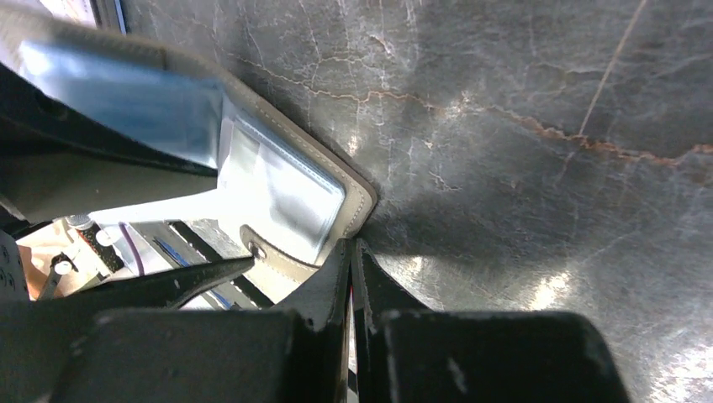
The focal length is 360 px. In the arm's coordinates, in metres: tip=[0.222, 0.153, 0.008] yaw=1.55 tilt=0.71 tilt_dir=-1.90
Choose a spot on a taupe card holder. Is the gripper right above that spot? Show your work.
Taupe card holder: pixel (25, 25)
Spot straight below the gripper: (357, 239)
Offset right in the picture ≈ -0.106 m
Offset up in the picture ≈ 0.077 m
Picture right, in the arm's axes = (cos(yaw), sin(yaw)) = (cos(1.55), sin(1.55)) = (0.021, 1.000)
Picture up, in the arm's axes = (-sin(yaw), cos(yaw)) = (-1.000, 0.021)
Move = offset right × picture right + offset up × picture up = -0.106 × (0.021, 1.000) + 0.077 × (-1.000, 0.021) = (-0.079, -0.104) m
Goal = tip + move = (0.222, 0.153) + (-0.079, -0.104) = (0.143, 0.049) m
Length of the move = √((-0.079)² + (-0.104)²) = 0.131 m
Lined up (within 0.02 m)? 0.131 ≥ 0.02, so no
